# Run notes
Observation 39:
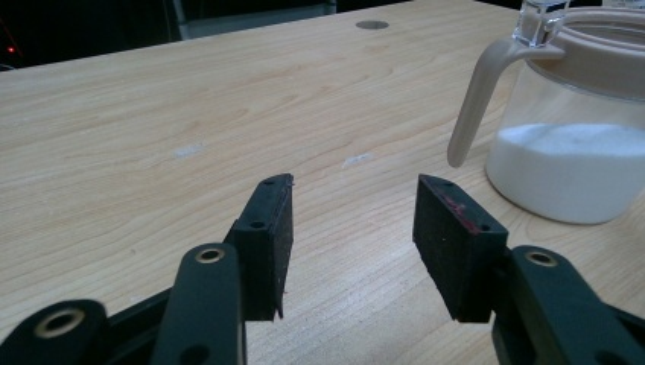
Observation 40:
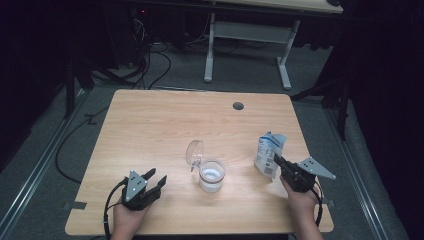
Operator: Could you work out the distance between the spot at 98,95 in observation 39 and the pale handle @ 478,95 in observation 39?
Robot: It's about 34.1 cm.
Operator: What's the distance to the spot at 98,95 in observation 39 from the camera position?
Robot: Around 32.2 cm.
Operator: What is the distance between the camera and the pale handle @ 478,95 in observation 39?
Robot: Looks like 16.4 cm.
